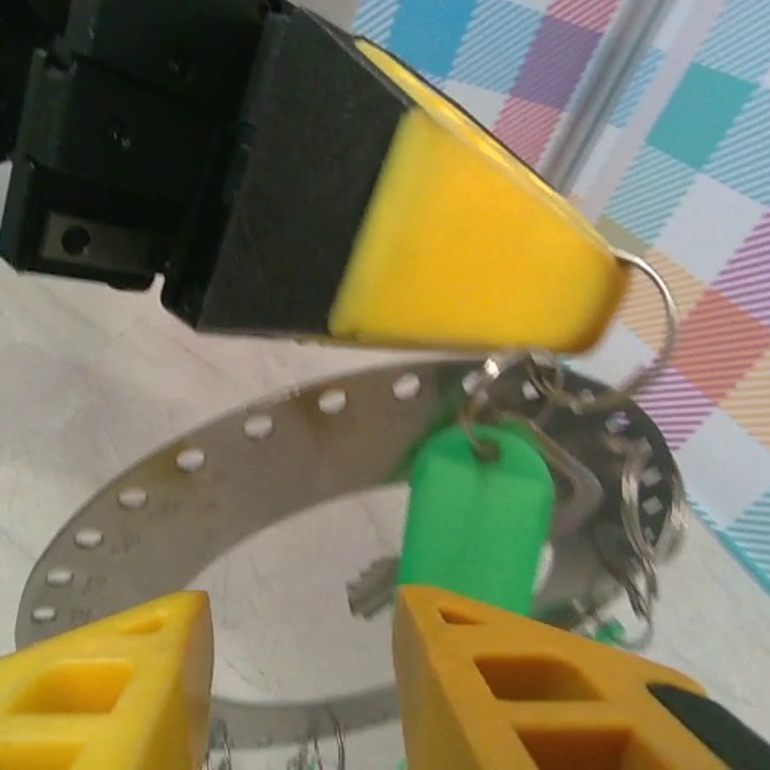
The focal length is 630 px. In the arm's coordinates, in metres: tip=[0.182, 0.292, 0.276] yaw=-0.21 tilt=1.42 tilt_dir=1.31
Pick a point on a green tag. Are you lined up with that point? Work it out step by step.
Green tag: pixel (477, 517)
Where the gripper would land if it went straight down: below the picture
Error right in the picture ≈ 0.023 m
Error up in the picture ≈ 0.012 m
Picture right, in the arm's axes = (cos(yaw), sin(yaw)) = (cos(-0.21), sin(-0.21)) = (0.978, -0.208)
Picture up, in the arm's axes = (-sin(yaw), cos(yaw)) = (0.208, 0.978)
Move = error right · picture right + error up · picture up = 0.023 · (0.978, -0.208) + 0.012 · (0.208, 0.978) = (0.025, 0.007) m
Target = tip + move = (0.182, 0.292) + (0.025, 0.007) = (0.207, 0.299) m
Distance to move = √(0.025² + 0.007²) = 0.026 m
Lined up (within 0.02 m)? 0.026 ≥ 0.02, so no
